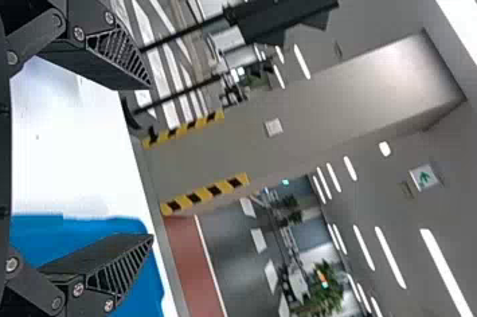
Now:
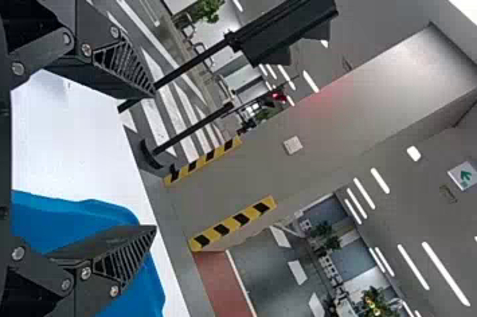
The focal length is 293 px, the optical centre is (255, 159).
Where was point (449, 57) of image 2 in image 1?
[433, 67]
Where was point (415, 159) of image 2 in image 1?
[385, 154]
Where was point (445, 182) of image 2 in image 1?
[406, 179]
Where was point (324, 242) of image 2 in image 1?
[287, 214]
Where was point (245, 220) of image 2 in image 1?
[217, 192]
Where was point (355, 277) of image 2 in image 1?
[310, 249]
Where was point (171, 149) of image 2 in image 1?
[152, 111]
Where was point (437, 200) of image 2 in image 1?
[396, 194]
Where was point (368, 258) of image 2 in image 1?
[325, 233]
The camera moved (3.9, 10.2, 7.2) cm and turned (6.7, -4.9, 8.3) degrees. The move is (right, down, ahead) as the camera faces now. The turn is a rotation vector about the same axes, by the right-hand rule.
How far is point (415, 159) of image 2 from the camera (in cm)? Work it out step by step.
Same point in image 1: (385, 154)
Lens distortion: small
With the camera's turn undone = (385, 154) rotated by (-6.7, 4.9, -8.3) degrees = (417, 167)
Disparity in y = 167 - 159 = 8 px, too small to triangulate
Depth ≈ 412.9 cm
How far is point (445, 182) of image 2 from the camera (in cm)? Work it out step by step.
Same point in image 1: (406, 179)
Lens distortion: small
With the camera's turn undone = (406, 179) rotated by (-6.7, 4.9, -8.3) degrees = (445, 190)
Disparity in y = 190 - 182 = 8 px, too small to triangulate
Depth ≈ 371.1 cm
